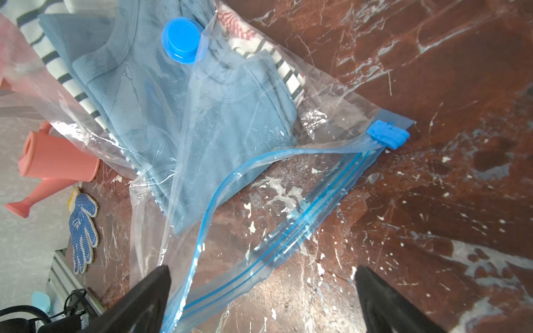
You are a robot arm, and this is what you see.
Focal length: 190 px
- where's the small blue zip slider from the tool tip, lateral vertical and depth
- 4.1 inches to the right; 1.7 inches up; 3.4 inches forward
